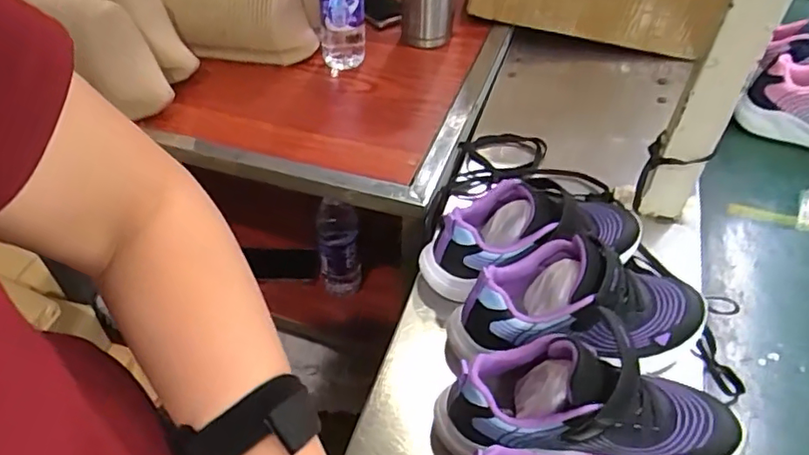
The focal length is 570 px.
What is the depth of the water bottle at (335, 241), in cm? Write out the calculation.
Edge pixels: (335, 199), (341, 295)
True size ≈ 15.3 cm
Apparent size = √((341 − 335)² + (295 − 199)²) = 96 px
Depth = focal length × true size / apparent size = 570 × 15.3 / 96 = 90.8 cm
